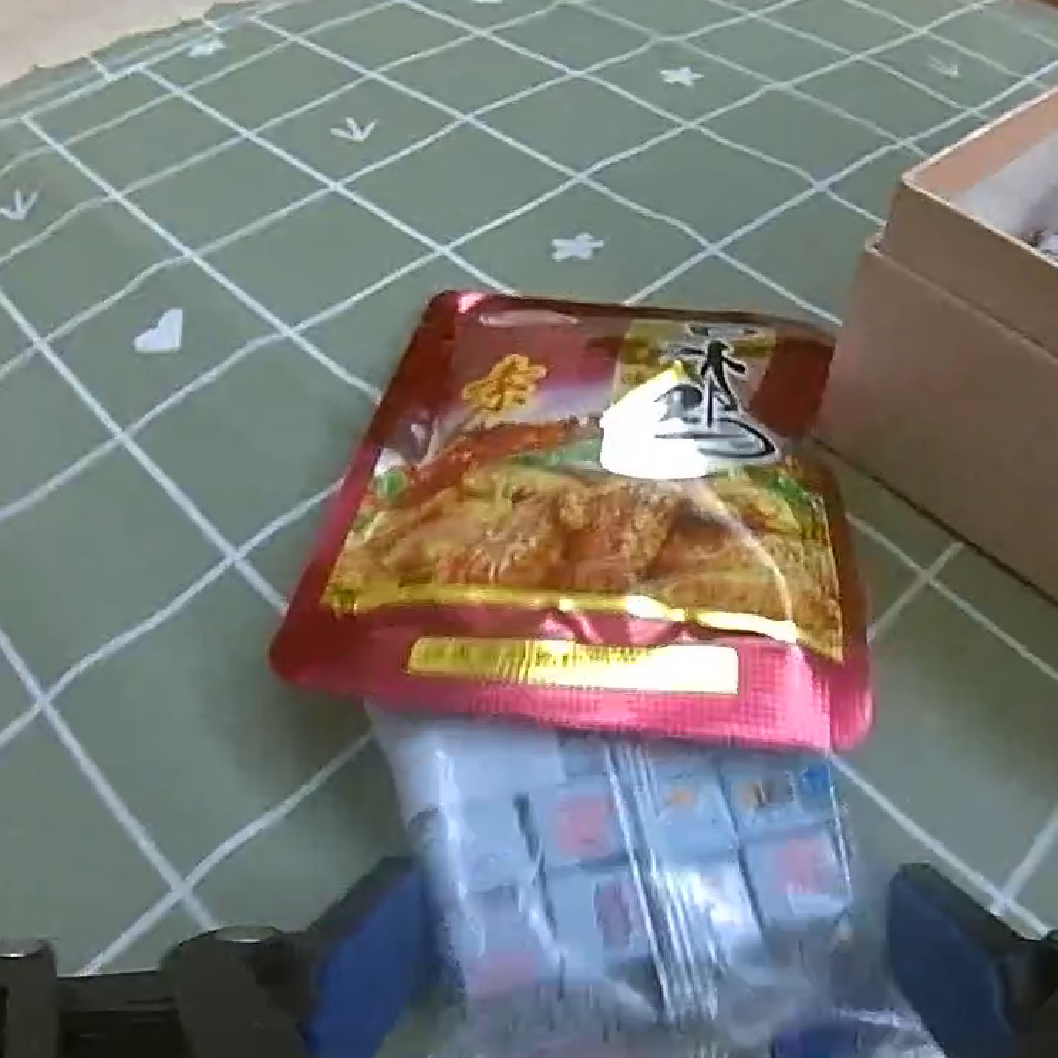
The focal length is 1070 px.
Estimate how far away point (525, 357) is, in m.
0.215
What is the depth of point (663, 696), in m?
0.160
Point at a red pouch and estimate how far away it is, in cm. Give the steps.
Location: (580, 519)
Endpoints: (339, 487), (848, 541)
Size in pixels = √((848 - 339)² + (541 - 487)²) = 512 px
Physical size ≈ 9.5 cm
Distance from the camera = focal length · physical size / size in pixels = 1070 · 9.5 / 512 = 19.9 cm
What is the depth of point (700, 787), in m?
0.152
